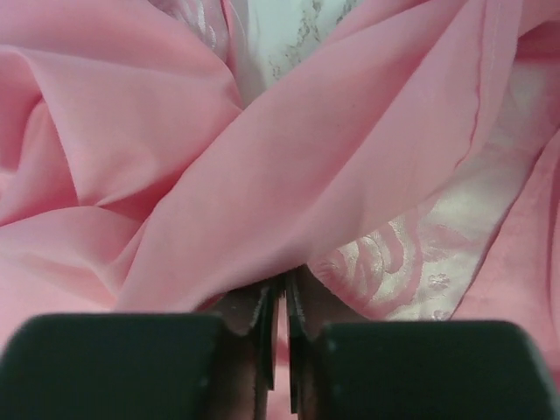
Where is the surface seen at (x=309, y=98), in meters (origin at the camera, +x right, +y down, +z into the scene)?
(0.009, -0.043, 0.130)

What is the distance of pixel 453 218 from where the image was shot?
0.584 feet

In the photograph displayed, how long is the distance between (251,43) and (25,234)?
0.413 feet

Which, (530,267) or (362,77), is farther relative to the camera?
(530,267)

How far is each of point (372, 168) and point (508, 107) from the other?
92 mm

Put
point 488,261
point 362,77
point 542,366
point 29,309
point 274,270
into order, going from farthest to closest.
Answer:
point 29,309 > point 488,261 > point 362,77 > point 274,270 > point 542,366

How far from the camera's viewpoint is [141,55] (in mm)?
139

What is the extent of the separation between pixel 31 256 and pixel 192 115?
0.082 metres

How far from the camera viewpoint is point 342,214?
0.114m

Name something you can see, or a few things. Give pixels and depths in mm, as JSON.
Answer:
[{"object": "thin pillowcase", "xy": [306, 192], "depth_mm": 123}]

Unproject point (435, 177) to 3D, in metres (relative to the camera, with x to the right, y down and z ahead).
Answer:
(0.057, -0.013, 0.129)

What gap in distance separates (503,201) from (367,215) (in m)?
0.099

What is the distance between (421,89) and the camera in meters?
0.121

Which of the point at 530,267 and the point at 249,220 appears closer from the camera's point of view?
the point at 249,220

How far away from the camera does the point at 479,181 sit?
0.171 m

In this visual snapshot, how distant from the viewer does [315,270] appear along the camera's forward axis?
196 mm

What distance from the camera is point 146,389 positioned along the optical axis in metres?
0.030

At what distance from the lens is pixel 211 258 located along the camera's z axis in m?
0.114
